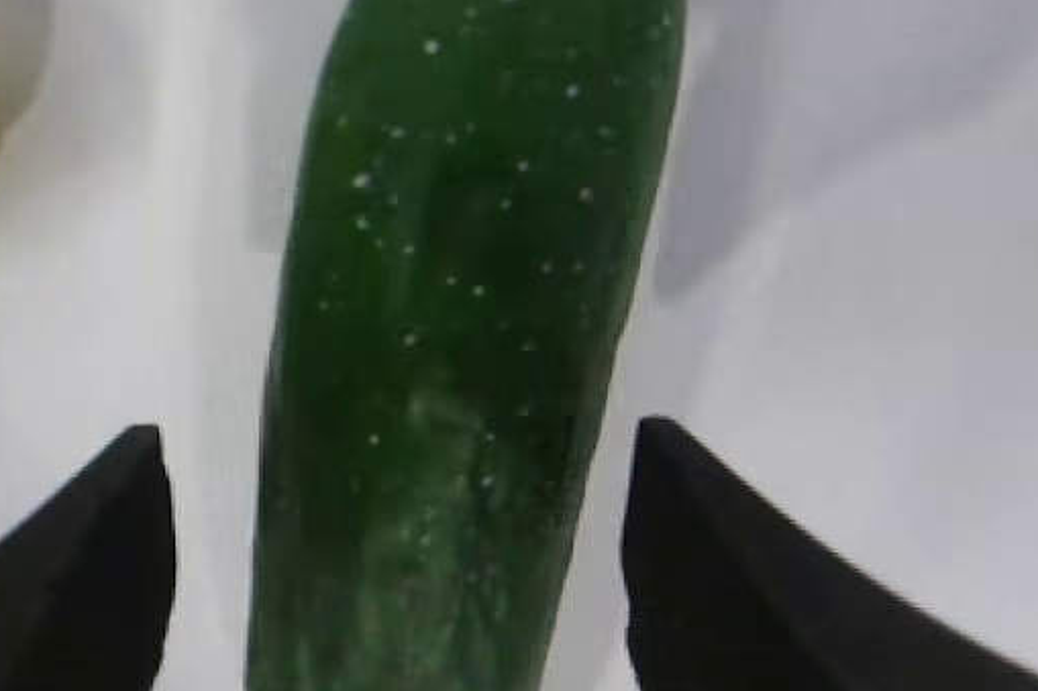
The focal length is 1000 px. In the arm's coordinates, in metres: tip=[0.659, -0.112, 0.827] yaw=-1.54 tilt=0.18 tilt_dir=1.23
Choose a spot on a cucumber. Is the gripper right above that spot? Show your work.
Cucumber: pixel (459, 339)
Going straight down, the gripper lands at: (393, 491)
Error right in the image ≈ 0.007 m
Error up in the image ≈ 0.020 m
Image right, in the arm's axes = (cos(yaw), sin(yaw)) = (cos(-1.54), sin(-1.54)) = (0.031, -1.000)
Image up, in the arm's axes = (-sin(yaw), cos(yaw)) = (1.000, 0.031)
Move = error right * image right + error up * image up = 0.007 * (0.031, -1.000) + 0.020 * (1.000, 0.031) = (0.020, -0.006) m
New position = tip + move = (0.659, -0.112) + (0.020, -0.006) = (0.679, -0.118) m
Distance to move = sqrt(0.020^2 + (-0.006)^2) = 0.021 m
Lined up (within 0.02 m)? 0.021 >= 0.02, so no
